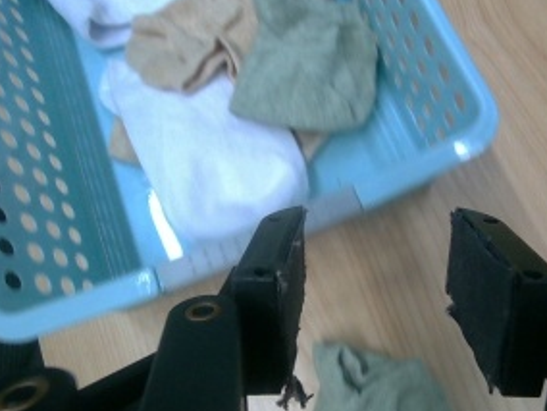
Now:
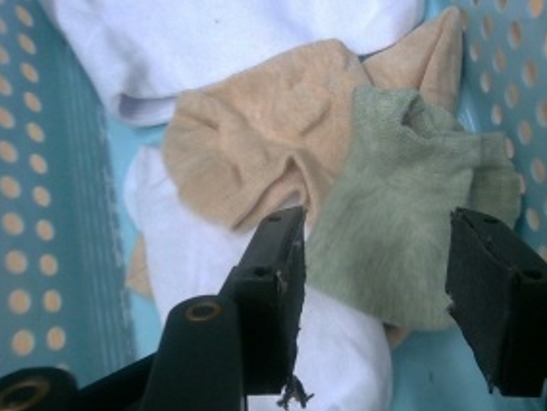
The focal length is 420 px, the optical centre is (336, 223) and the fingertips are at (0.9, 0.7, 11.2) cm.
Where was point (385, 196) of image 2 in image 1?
[283, 50]
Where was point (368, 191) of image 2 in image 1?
[272, 49]
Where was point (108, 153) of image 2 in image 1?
[83, 72]
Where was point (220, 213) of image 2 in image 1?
[172, 80]
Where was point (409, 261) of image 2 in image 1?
[303, 84]
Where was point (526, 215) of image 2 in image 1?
[383, 59]
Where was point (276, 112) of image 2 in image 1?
[205, 18]
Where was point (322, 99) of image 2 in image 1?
[236, 5]
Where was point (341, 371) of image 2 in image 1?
[270, 172]
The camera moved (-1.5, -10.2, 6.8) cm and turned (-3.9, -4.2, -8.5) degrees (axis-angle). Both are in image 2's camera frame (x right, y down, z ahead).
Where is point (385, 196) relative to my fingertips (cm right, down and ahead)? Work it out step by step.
In image 1: (283, 50)
Lens distortion: small
Without the rotation = (283, 50) rotated by (3.9, 4.2, 8.5) degrees = (342, 13)
Disparity in y = 13 - 196 = -183 px
Pixels from centre = 13 - 223 = -210 px
Depth = (focal length × move down - pixels from centre × move ahead) / disparity = (420 × (-10.2) - (-210) × 6.8) / (-183) = (-4284 - (-1428)) / (-183) = -2856 / (-183) = 15.6 cm
Right of the camera = (x - centre x) × depth / focal length = (385 - 336) × 15.6 / 420 = 1.8 cm
Down from the camera = (y - centre y) × depth / focal length = (196 - 223) × 15.6 / 420 = -1.0 cm
From the fingertips = (right, down, depth) - fingertips = (1.8, -1.0, 15.6) - (0.9, 0.7, 11.2) = (0.9, -1.7, 4.4) cm
Is that point where the fingertips would close? no
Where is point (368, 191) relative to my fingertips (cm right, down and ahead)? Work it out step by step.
In image 1: (272, 49)
Lens distortion: small
Without the rotation = (272, 49) rotated by (3.9, 4.2, 8.5) degrees = (331, 10)
Disparity in y = 10 - 191 = -181 px
Pixels from centre = 10 - 223 = -213 px
Depth = (focal length × move down - pixels from centre × move ahead) / disparity = (420 × (-10.2) - (-213) × 6.8) / (-181) = (-4284 - (-1448.4)) / (-181) = -2835.6 / (-181) = 15.7 cm
Right of the camera = (x - centre x) × depth / focal length = (368 - 336) × 15.7 / 420 = 1.2 cm
Down from the camera = (y - centre y) × depth / focal length = (191 - 223) × 15.7 / 420 = -1.2 cm
From the fingertips = (right, down, depth) - fingertips = (1.2, -1.2, 15.7) - (0.9, 0.7, 11.2) = (0.3, -1.9, 4.5) cm
Is that point where the fingertips would close? no
